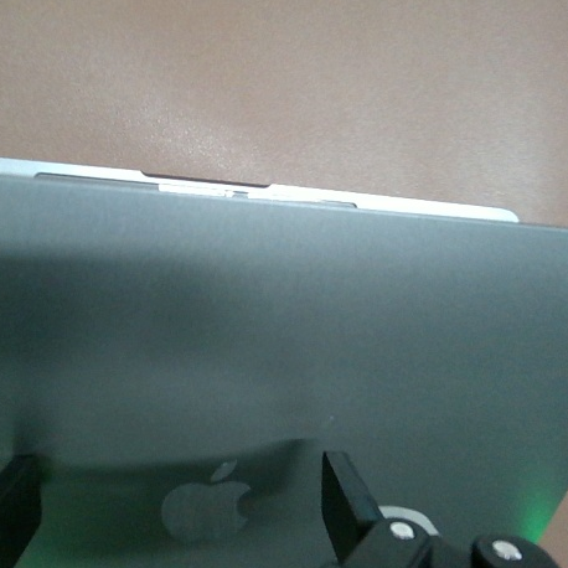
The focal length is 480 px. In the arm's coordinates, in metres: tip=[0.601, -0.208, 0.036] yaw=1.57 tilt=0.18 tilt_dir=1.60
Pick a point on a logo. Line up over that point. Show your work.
Logo: pixel (180, 512)
Going straight down, the gripper lands at: (183, 464)
Gap right in the picture ≈ -0.002 m
Gap up in the picture ≈ -0.013 m
Picture right, in the arm's axes = (cos(yaw), sin(yaw)) = (cos(1.57), sin(1.57)) = (0.001, 1.000)
Picture up, in the arm's axes = (-sin(yaw), cos(yaw)) = (-1.000, 0.001)
Move = gap right · picture right + gap up · picture up = -0.002 · (0.001, 1.000) + (-0.013) · (-1.000, 0.001) = (0.013, -0.002) m
Goal = tip + move = (0.601, -0.208) + (0.013, -0.002) = (0.614, -0.210) m
Length of the move = √(0.013² + (-0.002)²) = 0.013 m
Lined up already (within 0.02 m)? 0.013 < 0.02, so yes
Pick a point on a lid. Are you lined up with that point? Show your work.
Lid: pixel (211, 328)
Going straight down, the gripper lands at: (183, 464)
Gap right in the picture ≈ 0.006 m
Gap up in the picture ≈ 0.052 m
Picture right, in the arm's axes = (cos(yaw), sin(yaw)) = (cos(1.57), sin(1.57)) = (0.001, 1.000)
Picture up, in the arm's axes = (-sin(yaw), cos(yaw)) = (-1.000, 0.001)
Move = gap right · picture right + gap up · picture up = 0.006 · (0.001, 1.000) + 0.052 · (-1.000, 0.001) = (-0.052, 0.006) m
Goal = tip + move = (0.601, -0.208) + (-0.052, 0.006) = (0.549, -0.202) m
Length of the move = √((-0.052)² + 0.006²) = 0.052 m
Lined up (within 0.02 m)? 0.052 ≥ 0.02, so no
